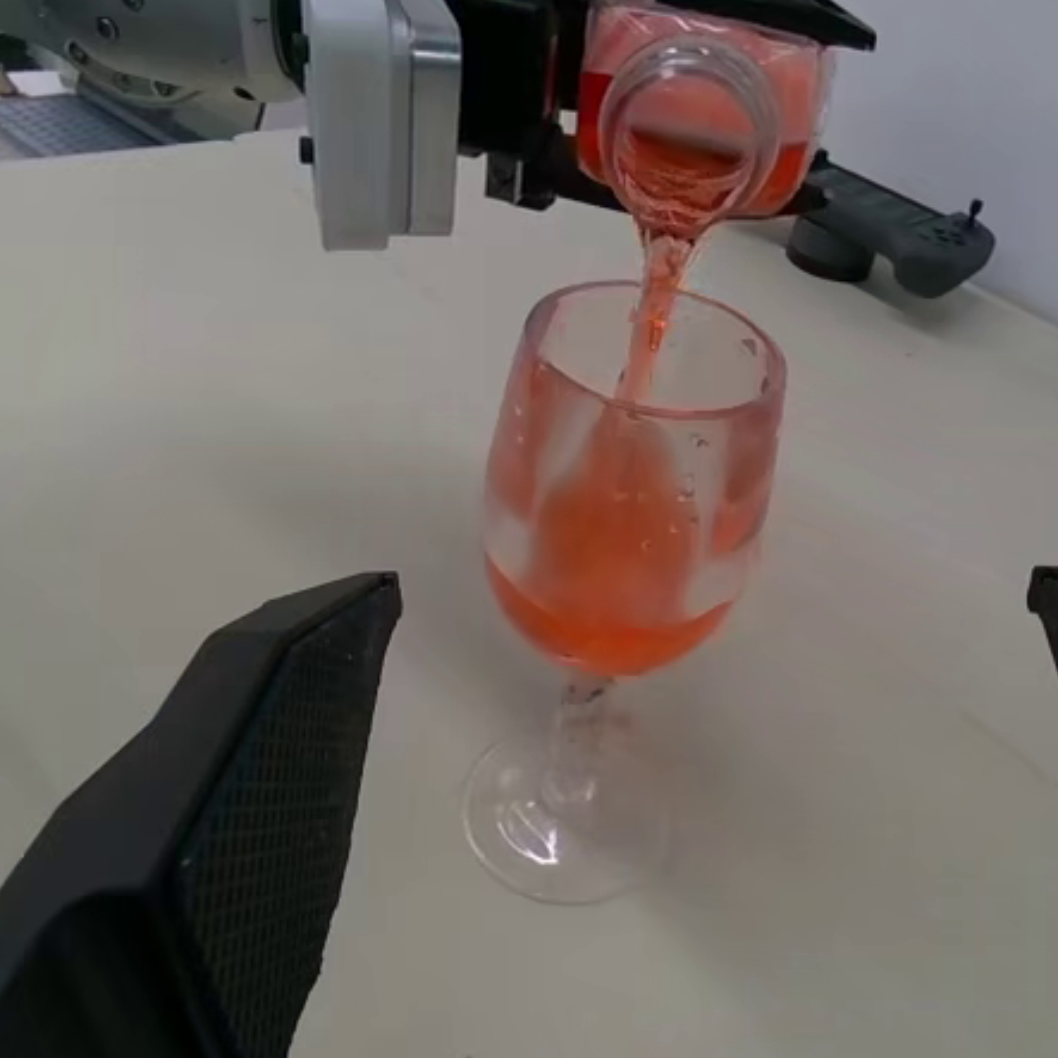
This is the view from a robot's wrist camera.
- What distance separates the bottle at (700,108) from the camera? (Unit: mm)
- 189 mm.
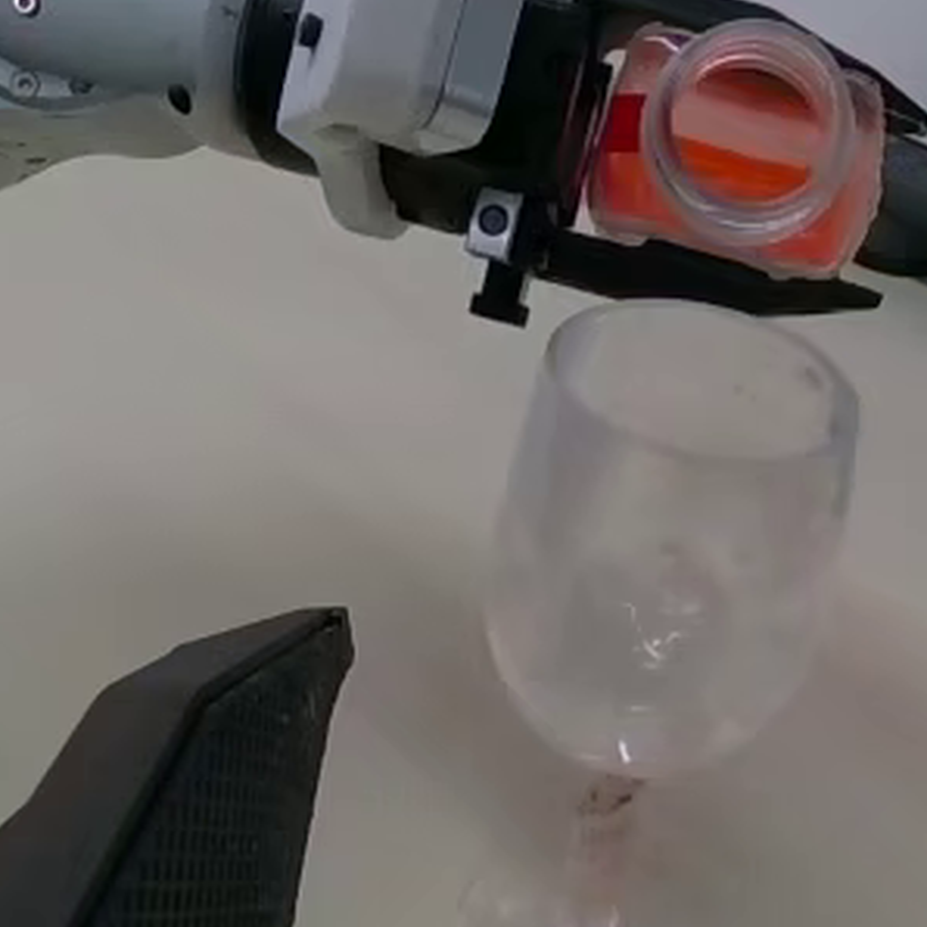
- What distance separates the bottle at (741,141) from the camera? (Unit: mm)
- 226 mm.
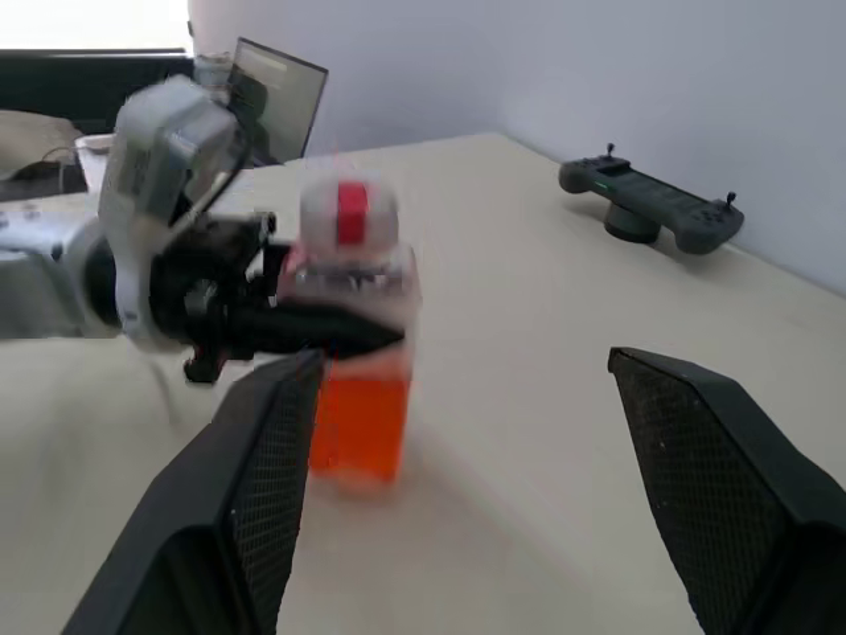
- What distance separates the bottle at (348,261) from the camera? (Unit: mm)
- 210 mm.
